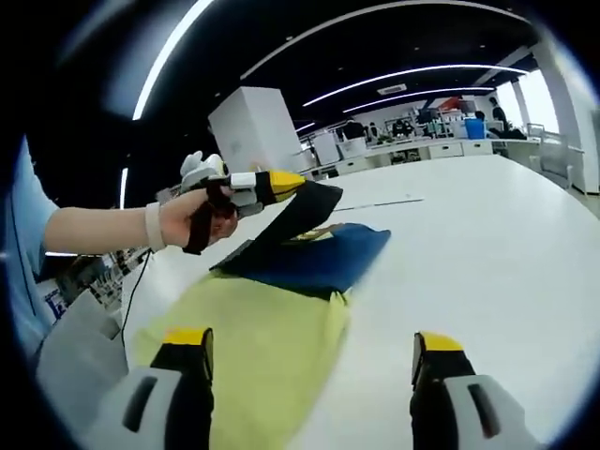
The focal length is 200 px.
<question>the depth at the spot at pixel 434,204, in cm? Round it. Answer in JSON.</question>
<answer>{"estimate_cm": 33}</answer>
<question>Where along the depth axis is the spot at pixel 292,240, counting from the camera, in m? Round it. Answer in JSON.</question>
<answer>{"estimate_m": 0.40}</answer>
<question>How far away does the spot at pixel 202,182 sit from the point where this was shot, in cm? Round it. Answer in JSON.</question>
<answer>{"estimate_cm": 23}</answer>
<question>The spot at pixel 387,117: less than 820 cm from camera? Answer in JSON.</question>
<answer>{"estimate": true}</answer>
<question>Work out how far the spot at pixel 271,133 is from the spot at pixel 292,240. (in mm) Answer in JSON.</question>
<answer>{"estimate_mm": 2874}</answer>
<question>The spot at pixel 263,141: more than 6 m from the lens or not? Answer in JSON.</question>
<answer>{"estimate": false}</answer>
